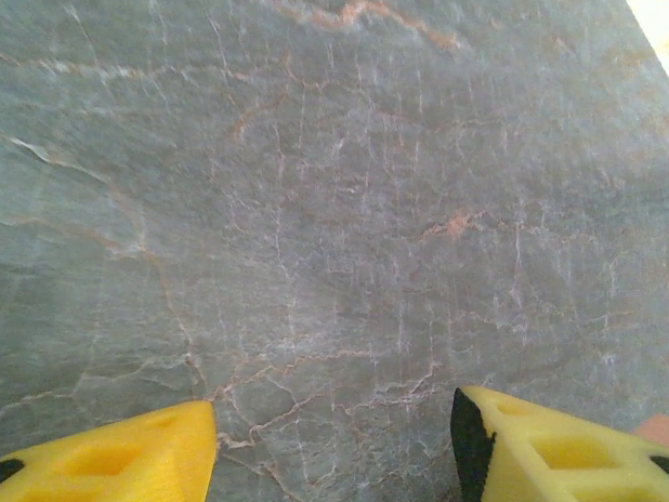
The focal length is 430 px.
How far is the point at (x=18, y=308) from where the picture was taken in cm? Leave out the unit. 10.5
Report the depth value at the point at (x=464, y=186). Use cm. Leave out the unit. 23.0
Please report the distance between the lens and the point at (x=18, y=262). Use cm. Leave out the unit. 10.6
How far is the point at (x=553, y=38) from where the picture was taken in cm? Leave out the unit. 32.1
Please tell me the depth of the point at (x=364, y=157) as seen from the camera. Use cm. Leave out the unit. 18.6
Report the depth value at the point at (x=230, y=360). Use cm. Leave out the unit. 13.9
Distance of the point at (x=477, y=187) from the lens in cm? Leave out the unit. 23.8
